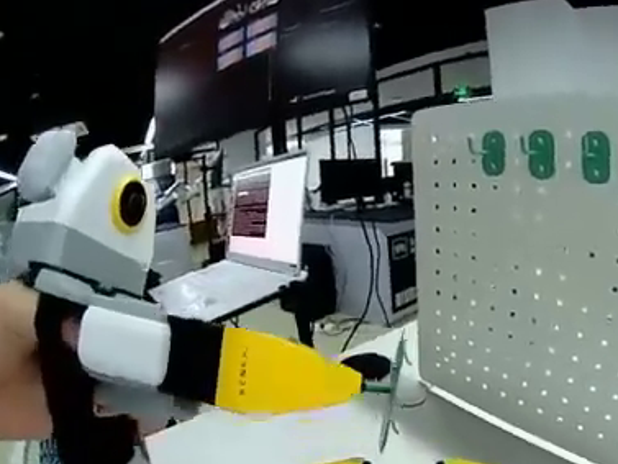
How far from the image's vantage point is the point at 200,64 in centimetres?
70.6

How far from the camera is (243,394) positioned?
0.10 m

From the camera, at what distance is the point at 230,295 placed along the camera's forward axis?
2.112 ft

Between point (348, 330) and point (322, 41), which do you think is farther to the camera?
point (348, 330)

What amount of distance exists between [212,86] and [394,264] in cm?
186.2

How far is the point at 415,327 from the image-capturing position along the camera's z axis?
0.63 metres

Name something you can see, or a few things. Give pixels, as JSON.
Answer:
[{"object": "plate", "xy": [390, 394]}]

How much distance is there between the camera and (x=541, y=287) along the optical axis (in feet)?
0.87

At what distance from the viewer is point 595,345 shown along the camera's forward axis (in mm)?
214

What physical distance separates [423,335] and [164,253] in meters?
4.31

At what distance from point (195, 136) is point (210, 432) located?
59.7cm

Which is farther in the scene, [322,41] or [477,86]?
[477,86]

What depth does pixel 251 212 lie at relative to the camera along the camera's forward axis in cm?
82.6

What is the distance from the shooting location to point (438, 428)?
1.127 ft

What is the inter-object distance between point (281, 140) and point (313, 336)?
1.73m

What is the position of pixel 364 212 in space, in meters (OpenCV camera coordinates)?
(0.449, -0.162, 2.804)

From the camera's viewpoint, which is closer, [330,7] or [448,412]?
[448,412]

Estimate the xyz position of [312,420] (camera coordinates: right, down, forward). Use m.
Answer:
(-0.005, 0.242, 0.406)
